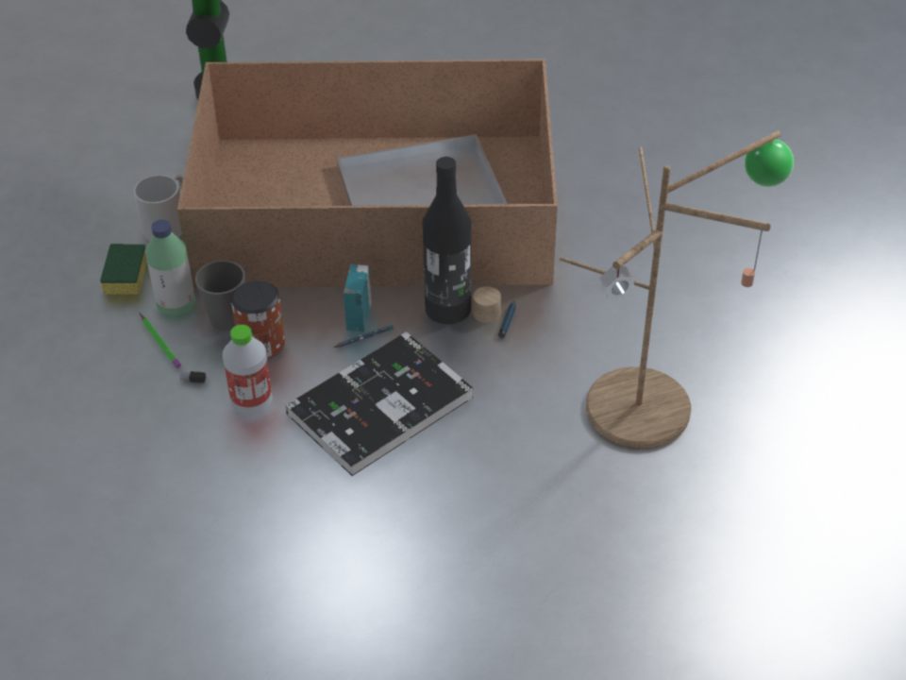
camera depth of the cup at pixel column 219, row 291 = 2.4 meters
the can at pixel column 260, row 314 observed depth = 2.3 meters
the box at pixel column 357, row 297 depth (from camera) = 2.3 meters
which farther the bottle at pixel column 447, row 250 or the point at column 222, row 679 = The bottle at pixel column 447, row 250
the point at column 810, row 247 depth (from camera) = 2.5 meters
